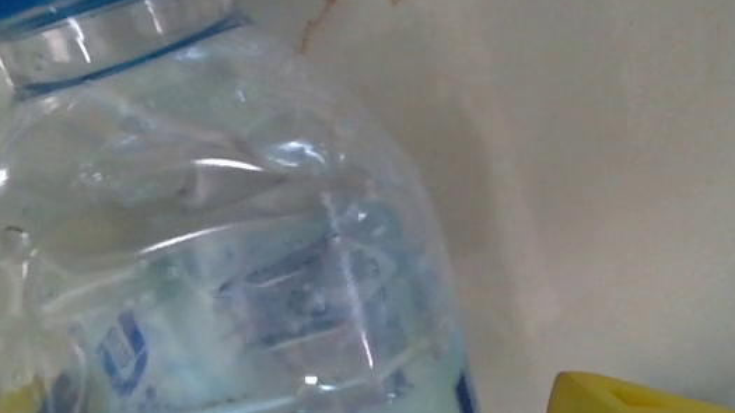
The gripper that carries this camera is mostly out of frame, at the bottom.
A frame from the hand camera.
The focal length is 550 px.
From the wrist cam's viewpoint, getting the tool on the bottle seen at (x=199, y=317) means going up.
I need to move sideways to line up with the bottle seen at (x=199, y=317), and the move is 1.5 cm left.
